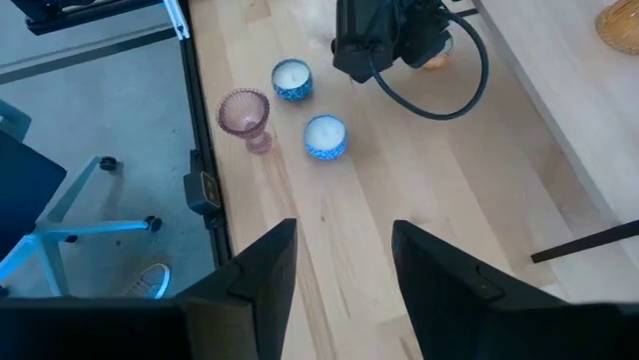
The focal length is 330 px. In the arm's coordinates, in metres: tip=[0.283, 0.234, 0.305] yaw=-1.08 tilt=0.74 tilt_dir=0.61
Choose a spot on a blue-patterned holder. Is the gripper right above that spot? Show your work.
Blue-patterned holder: at (296, 94)
Where the gripper would land: (353, 288)
Gap right in the image ≈ -0.077 m
Gap up in the image ≈ 0.276 m
Image right, in the arm's axes = (cos(yaw), sin(yaw)) = (cos(-1.08), sin(-1.08)) = (0.471, -0.882)
Image up, in the arm's axes = (-sin(yaw), cos(yaw)) = (0.882, 0.471)
Move = gap right × image right + gap up × image up = -0.077 × (0.471, -0.882) + 0.276 × (0.882, 0.471) = (0.207, 0.198) m
Goal = tip + move = (0.283, 0.234) + (0.207, 0.198) = (0.490, 0.432) m
Length of the move = √(0.207² + 0.198²) = 0.286 m
Lined up (within 0.02 m)? 0.286 ≥ 0.02, so no
